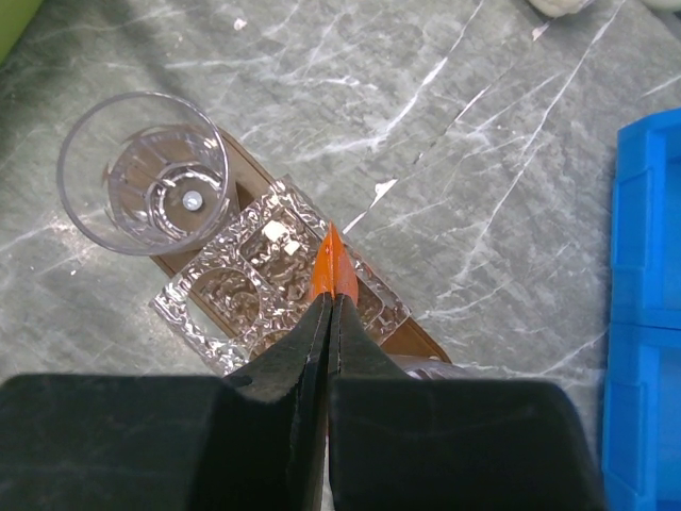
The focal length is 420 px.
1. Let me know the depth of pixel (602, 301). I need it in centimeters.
approx. 34.5 centimeters
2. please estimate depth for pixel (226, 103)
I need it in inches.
approx. 13.0 inches
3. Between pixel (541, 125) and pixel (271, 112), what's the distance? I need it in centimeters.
approx. 22.5 centimeters
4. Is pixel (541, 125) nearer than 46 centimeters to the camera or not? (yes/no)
yes
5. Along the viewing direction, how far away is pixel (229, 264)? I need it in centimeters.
approx. 21.6 centimeters
